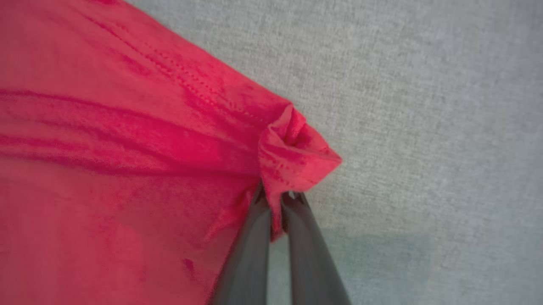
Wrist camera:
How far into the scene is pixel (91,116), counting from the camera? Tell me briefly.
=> Looks like 9.2 centimeters.
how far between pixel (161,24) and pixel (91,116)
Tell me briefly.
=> Estimated: 5.2 centimeters.
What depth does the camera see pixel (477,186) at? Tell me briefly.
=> Looks like 10.5 centimeters.
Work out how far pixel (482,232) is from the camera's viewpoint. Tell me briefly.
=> Roughly 10.8 centimeters from the viewpoint.
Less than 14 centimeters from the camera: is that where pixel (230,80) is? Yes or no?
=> Yes
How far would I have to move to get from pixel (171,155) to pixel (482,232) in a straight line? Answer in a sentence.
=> The distance is about 16.7 centimeters.
